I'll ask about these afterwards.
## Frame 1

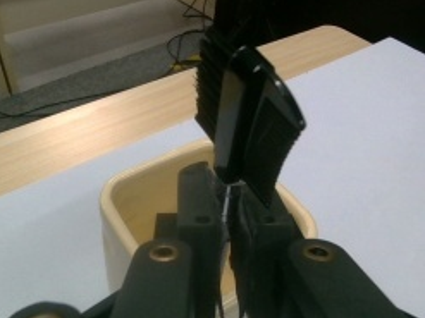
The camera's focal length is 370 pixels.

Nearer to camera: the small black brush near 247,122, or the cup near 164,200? small black brush
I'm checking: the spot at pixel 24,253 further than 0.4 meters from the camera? No.
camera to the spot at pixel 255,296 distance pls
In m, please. 0.080
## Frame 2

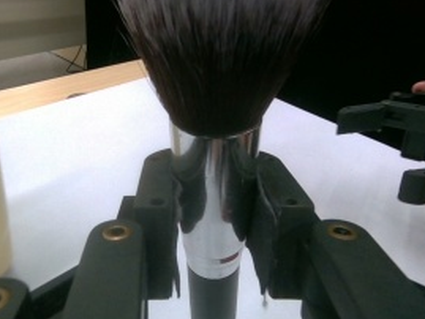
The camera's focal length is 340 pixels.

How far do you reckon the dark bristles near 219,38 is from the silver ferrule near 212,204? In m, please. 0.042
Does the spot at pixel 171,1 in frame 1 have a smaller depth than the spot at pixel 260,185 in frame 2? No.
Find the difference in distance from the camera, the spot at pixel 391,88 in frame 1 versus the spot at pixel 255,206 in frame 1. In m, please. 0.396
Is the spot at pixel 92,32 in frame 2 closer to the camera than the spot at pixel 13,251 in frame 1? No.
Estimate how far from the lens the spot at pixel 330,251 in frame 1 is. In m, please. 0.074
